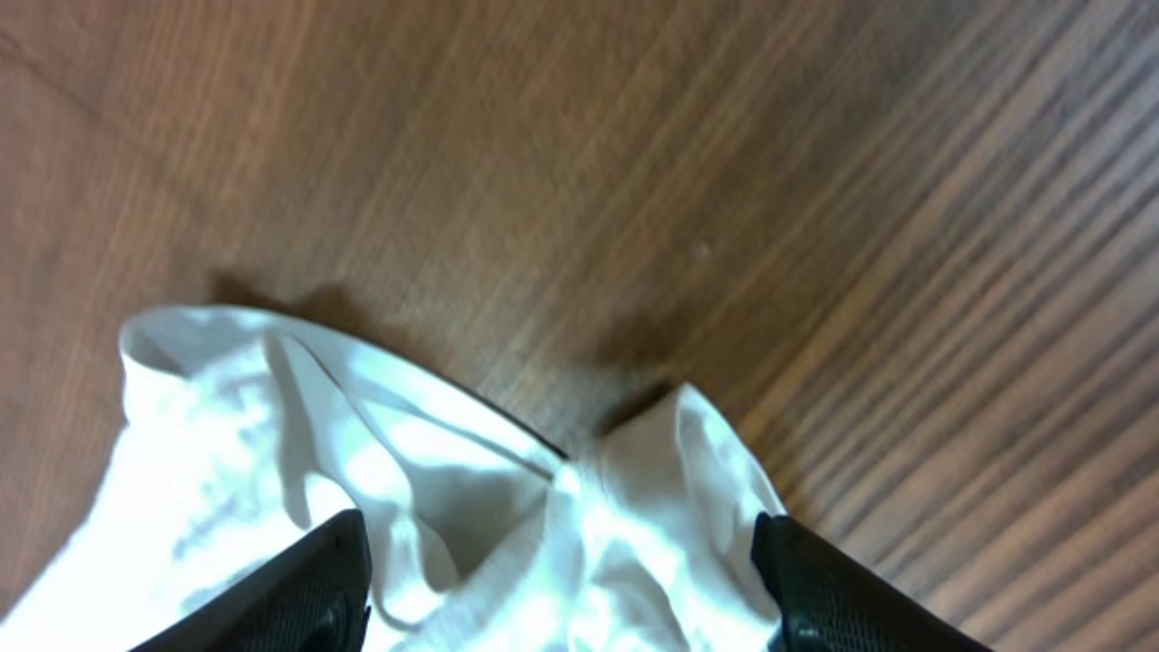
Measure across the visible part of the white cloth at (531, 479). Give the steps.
True size ~ 14.7 cm
Opposite edges: (105, 479), (765, 479)
Size in the image = 765 - 105 = 660 px
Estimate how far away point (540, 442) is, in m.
0.131
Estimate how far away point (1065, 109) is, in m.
0.092
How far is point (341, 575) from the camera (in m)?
0.082
